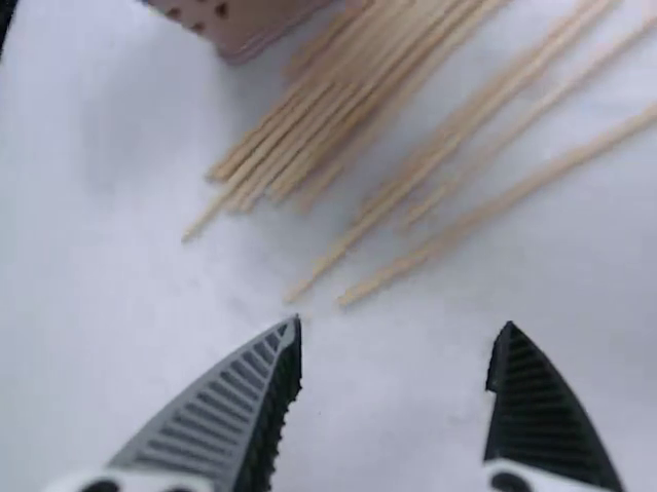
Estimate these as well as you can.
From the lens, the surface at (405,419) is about 20.6 centimeters away.
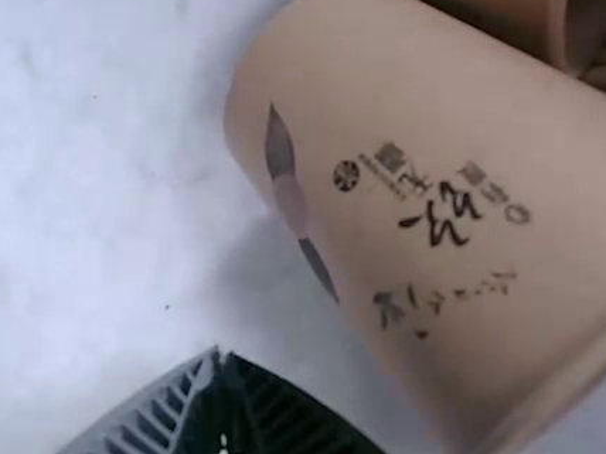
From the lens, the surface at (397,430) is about 14.0 centimeters away.
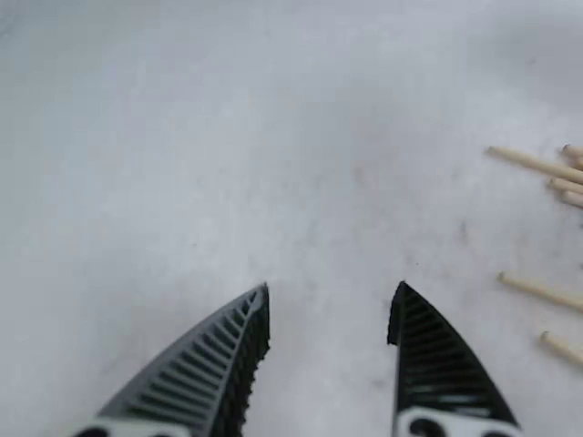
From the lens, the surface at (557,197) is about 19.2 centimeters away.
